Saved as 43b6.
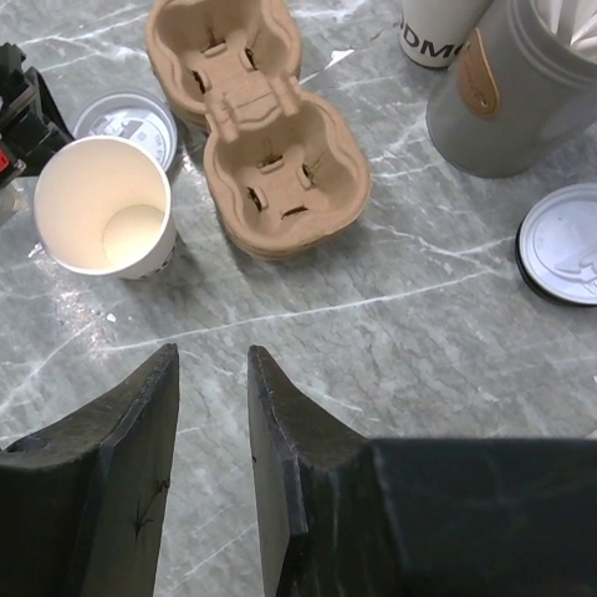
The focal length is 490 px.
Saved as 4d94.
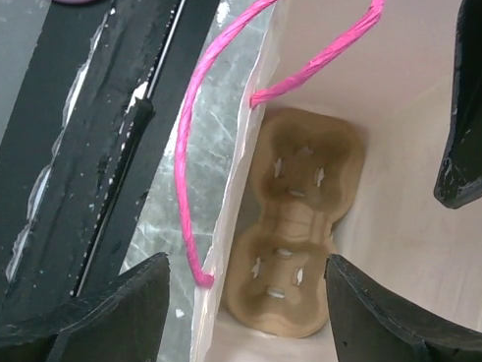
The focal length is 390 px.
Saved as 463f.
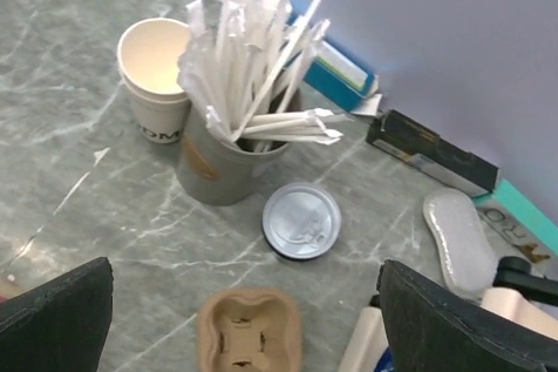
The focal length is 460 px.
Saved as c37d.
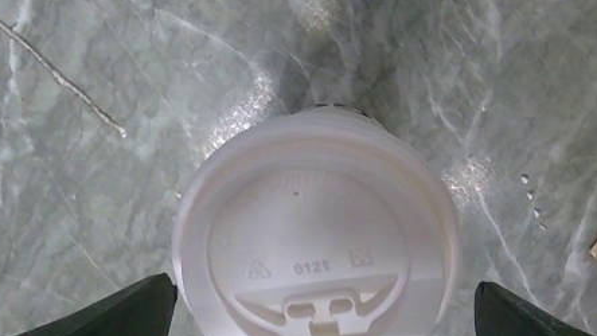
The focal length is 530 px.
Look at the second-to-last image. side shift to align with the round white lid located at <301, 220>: right by 5.1 cm
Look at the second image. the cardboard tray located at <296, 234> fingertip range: 22.9 cm
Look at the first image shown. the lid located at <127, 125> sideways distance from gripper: left by 8.6 cm
